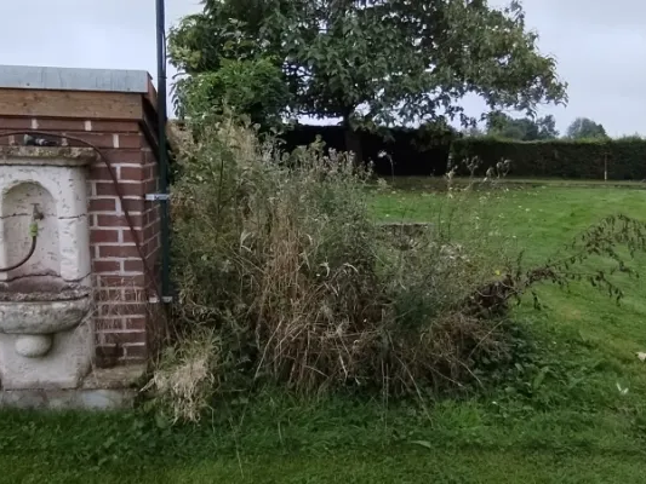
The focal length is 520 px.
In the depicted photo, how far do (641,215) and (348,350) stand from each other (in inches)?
299

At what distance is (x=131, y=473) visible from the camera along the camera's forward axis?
1766 mm

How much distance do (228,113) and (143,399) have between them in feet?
5.72

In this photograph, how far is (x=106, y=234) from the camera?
2.09 meters

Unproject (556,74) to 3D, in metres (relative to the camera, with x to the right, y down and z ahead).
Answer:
(5.61, -4.02, 12.21)

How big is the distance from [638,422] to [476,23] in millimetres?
10439

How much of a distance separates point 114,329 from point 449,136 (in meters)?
12.0

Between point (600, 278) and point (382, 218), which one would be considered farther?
point (382, 218)

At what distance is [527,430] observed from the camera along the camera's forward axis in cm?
201

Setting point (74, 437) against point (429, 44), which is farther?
point (429, 44)

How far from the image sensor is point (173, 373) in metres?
2.03

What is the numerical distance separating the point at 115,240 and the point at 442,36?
10.9 metres

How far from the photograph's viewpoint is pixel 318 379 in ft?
7.22

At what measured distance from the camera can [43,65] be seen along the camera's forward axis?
193 cm

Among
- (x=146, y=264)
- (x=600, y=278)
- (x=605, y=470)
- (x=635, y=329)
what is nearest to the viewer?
(x=605, y=470)

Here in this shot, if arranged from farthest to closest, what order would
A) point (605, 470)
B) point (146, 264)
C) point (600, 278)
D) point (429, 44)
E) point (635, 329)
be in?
point (429, 44), point (635, 329), point (600, 278), point (146, 264), point (605, 470)

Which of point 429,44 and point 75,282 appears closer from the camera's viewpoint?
point 75,282

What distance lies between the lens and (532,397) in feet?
7.37

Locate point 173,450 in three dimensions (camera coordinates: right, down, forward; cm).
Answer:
(-53, 75, 187)

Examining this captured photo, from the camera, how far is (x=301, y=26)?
1017 cm

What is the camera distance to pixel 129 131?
2023mm

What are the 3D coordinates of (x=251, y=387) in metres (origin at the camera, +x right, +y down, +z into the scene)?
(-0.30, 0.61, 2.18)

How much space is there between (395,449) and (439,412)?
290mm
